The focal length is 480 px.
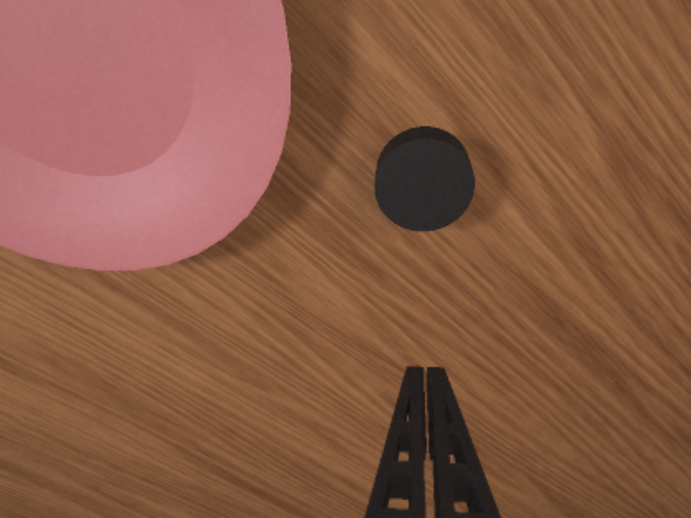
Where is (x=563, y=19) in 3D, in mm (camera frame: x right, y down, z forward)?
(98, -107, 211)

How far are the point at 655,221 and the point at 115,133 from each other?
29.7 centimetres

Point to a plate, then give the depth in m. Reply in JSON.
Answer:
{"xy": [115, 107], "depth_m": 0.251}

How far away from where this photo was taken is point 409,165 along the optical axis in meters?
0.236

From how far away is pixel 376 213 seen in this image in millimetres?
273

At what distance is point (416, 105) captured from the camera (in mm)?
239

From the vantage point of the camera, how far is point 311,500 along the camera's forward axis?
1.465 ft

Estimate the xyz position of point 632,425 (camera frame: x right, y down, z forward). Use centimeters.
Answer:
(22.4, 13.0, 35.1)

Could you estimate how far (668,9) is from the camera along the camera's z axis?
205mm

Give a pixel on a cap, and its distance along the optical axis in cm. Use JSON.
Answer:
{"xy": [424, 180], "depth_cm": 23.9}

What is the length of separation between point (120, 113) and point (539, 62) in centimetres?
20.7

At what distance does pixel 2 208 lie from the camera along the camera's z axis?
0.277 metres

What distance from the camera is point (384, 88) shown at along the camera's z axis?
236mm

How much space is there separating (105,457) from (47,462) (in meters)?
0.059

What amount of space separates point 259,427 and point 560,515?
0.970ft

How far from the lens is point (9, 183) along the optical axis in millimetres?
275
